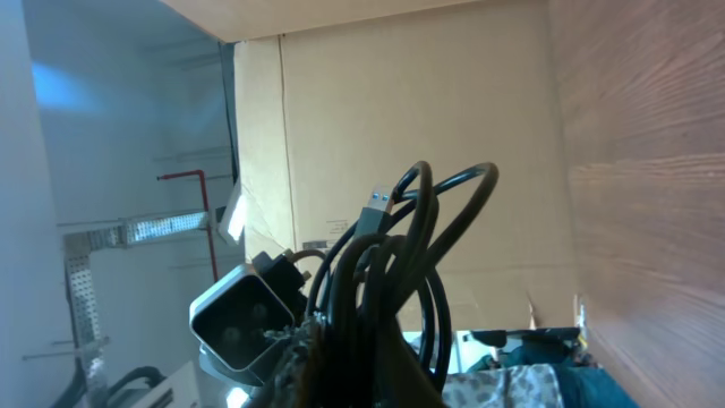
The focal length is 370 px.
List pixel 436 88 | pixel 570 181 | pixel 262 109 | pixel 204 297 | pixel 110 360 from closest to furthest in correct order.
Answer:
pixel 204 297 → pixel 570 181 → pixel 436 88 → pixel 262 109 → pixel 110 360

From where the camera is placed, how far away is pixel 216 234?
10.101 ft

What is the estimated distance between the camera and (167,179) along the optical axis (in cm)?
319.8

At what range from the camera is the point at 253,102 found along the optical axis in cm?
97.1

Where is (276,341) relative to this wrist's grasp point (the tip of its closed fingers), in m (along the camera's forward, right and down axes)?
(0.106, -0.045, 0.042)

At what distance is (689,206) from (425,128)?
0.54m

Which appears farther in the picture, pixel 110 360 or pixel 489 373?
pixel 110 360

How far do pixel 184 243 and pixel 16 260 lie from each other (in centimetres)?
141.2

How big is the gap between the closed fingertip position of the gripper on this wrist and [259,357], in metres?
0.13

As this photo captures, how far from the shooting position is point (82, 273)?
6.154ft

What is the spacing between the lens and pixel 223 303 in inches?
7.50

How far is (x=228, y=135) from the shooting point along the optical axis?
10.884 feet

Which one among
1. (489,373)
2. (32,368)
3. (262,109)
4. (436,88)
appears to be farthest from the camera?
(32,368)

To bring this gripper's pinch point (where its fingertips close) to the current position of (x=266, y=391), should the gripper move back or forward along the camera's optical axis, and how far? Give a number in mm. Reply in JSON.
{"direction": "back", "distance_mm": 34}

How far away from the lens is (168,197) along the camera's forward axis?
10.430ft

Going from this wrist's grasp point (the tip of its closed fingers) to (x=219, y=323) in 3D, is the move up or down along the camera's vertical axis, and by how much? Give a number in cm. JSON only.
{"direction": "down", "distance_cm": 2.8}

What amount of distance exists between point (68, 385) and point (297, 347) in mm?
2432

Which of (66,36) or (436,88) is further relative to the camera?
(66,36)

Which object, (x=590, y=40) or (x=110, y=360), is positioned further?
(x=110, y=360)

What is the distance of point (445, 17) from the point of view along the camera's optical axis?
874 millimetres

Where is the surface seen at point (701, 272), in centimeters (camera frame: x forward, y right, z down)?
(43.6, 40.9, 8.4)

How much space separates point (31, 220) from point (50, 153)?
639 millimetres

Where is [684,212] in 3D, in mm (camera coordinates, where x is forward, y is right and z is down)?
(453, 404, 13)

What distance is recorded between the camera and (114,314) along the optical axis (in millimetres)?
2404

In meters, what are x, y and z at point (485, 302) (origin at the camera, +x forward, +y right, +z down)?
(0.871, 0.299, 0.237)

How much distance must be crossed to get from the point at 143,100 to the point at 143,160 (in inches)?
20.80

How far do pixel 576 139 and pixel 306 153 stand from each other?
61.3cm
